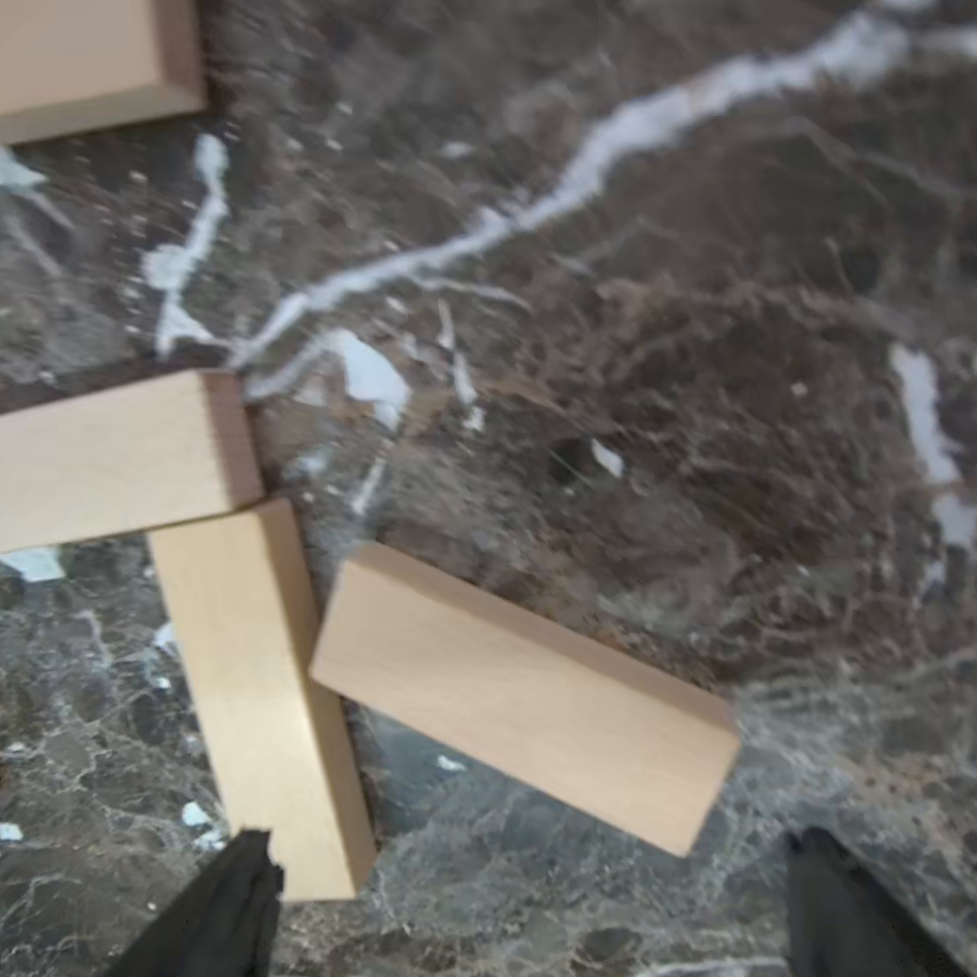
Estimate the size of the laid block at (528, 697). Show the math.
True size ≈ 8.9 cm
Edge pixels: (329, 603), (720, 787)
Size in pixels = √((720 − 329)² + (787 − 603)²) = 432 px
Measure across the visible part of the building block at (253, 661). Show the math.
True size ≈ 8.8 cm
Edge pixels: (218, 518), (313, 898)
Size in pixels = √((313 − 218)² + (898 − 518)²) = 392 px
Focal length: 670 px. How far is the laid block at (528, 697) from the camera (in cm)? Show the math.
Depth = focal length × true size ÷ size in pixels = 670 × 8.9 ÷ 432 = 13.8 cm
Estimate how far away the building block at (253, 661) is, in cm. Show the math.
Depth = focal length × true size ÷ size in pixels = 670 × 8.8 ÷ 392 = 15.0 cm
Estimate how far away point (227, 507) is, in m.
0.145
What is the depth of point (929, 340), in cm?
12.6
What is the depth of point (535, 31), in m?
0.128
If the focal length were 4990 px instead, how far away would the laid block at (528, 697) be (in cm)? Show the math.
Depth = focal length × true size ÷ size in pixels = 4990 × 8.9 ÷ 432 = 102.8 cm
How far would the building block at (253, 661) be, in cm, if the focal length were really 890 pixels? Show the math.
Depth = focal length × true size ÷ size in pixels = 890 × 8.8 ÷ 392 = 20.0 cm
